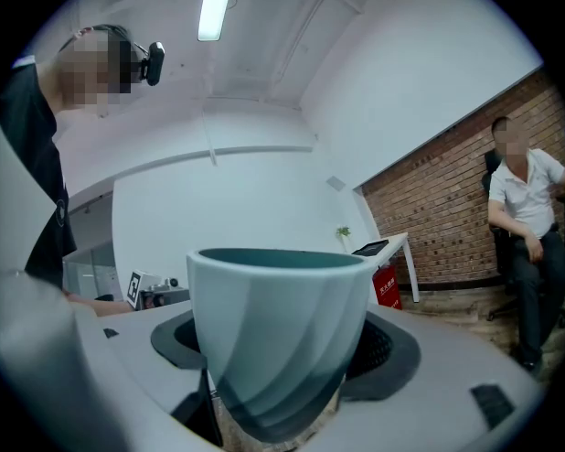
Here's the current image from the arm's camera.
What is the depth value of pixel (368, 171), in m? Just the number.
1.27
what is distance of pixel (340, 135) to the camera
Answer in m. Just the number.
1.41
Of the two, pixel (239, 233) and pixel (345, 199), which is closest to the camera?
pixel (239, 233)
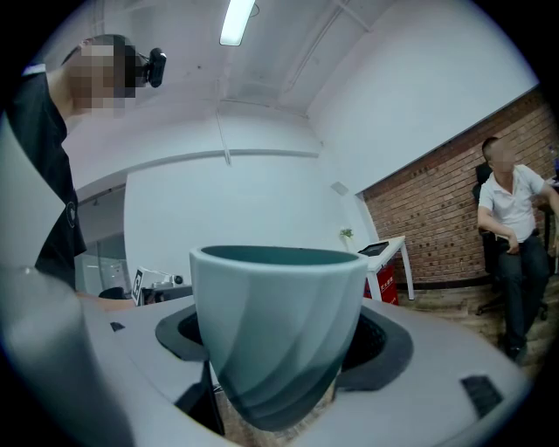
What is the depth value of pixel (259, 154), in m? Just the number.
1.35
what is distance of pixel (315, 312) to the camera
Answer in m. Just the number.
0.05
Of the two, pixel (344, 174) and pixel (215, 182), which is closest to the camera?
pixel (215, 182)
